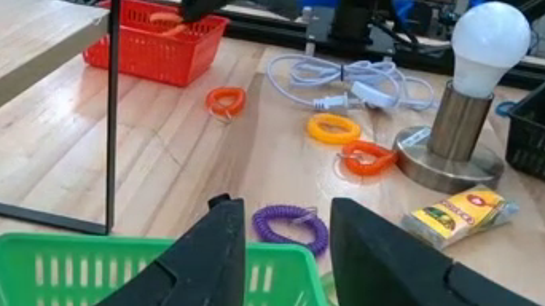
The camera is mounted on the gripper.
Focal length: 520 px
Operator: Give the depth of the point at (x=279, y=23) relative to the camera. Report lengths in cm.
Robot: 77.8
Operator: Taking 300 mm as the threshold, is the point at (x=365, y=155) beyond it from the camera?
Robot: yes
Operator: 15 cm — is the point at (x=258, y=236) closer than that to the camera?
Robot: no
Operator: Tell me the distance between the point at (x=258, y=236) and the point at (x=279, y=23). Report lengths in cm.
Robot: 48.9
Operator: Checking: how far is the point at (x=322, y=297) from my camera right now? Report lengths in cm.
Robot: 24.0
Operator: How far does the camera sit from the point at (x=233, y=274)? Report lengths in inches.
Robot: 3.3
